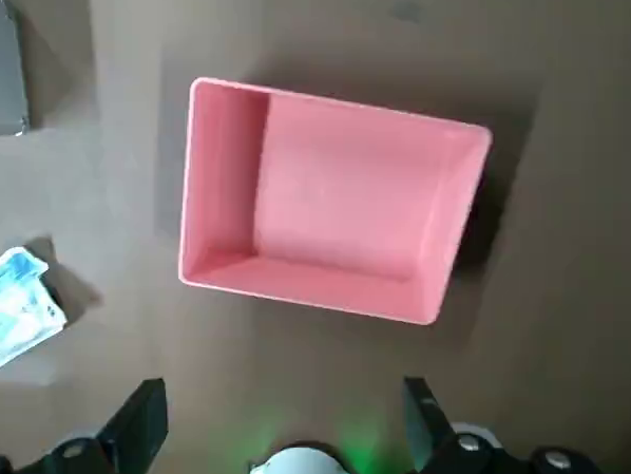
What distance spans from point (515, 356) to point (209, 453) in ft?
1.782

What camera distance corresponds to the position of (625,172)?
0.536 m

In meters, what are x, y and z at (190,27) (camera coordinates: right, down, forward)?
(-0.155, -0.260, 0.503)

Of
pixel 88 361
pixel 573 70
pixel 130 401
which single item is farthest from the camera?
pixel 88 361

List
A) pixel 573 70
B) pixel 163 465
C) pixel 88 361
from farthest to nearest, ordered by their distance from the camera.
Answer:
pixel 163 465 → pixel 88 361 → pixel 573 70

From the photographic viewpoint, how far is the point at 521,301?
601 millimetres

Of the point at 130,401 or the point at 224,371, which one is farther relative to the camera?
the point at 224,371

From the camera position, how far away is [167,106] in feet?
1.749

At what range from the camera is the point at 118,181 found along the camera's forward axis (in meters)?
0.568

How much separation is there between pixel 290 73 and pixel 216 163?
0.484 feet

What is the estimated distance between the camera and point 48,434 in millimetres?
722

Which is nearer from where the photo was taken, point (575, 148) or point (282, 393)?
point (575, 148)

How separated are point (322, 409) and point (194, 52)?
569mm

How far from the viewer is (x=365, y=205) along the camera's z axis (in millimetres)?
561

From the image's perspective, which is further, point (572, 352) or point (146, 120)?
point (572, 352)

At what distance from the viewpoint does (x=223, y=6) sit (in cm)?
49.4

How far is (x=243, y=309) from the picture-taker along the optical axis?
2.046 ft

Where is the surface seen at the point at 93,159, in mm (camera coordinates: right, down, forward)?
(-309, -107, 560)

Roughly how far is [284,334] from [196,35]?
43.4 centimetres

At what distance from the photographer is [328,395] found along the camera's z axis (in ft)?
2.192

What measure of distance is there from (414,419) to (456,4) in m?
0.506

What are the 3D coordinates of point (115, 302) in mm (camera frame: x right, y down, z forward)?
(-312, 102, 631)

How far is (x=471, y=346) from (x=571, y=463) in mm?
581
